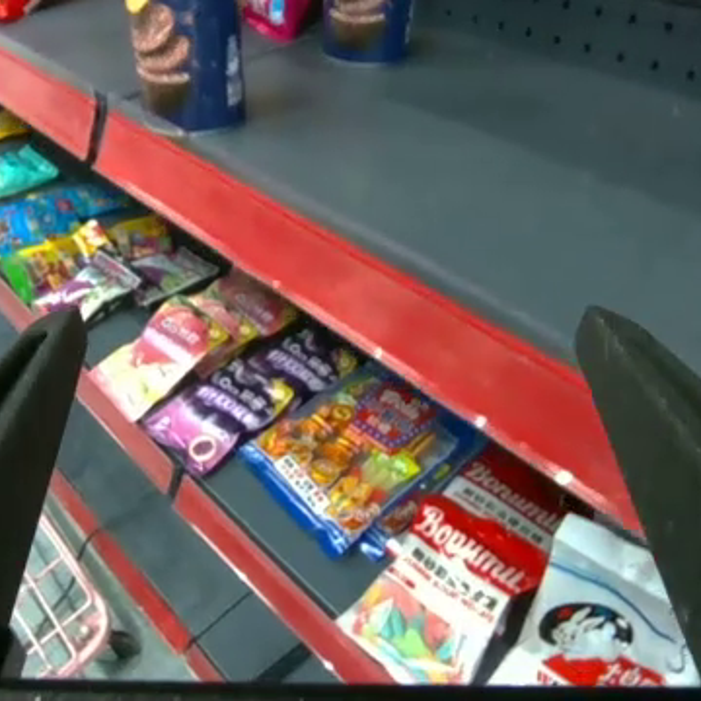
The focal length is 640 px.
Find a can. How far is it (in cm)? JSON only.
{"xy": [184, 30], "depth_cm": 31.6}
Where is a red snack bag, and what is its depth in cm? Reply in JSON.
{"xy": [425, 616], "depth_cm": 56.1}
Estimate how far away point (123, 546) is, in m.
1.080
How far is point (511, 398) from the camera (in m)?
0.247
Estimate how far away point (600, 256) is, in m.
0.294
